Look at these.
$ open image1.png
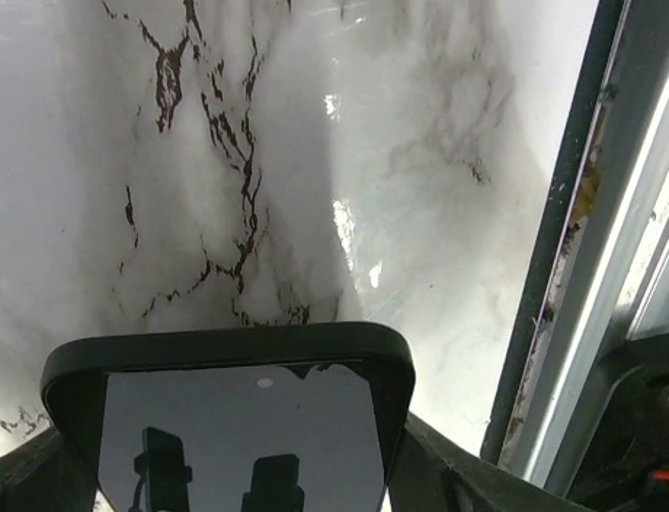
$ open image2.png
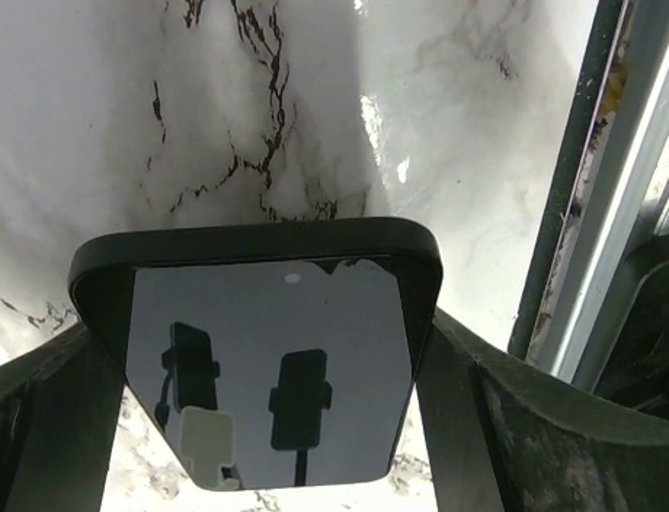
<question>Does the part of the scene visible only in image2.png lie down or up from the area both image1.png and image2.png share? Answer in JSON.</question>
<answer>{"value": "down"}</answer>
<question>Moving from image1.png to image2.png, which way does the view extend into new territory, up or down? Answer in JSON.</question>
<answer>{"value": "down"}</answer>
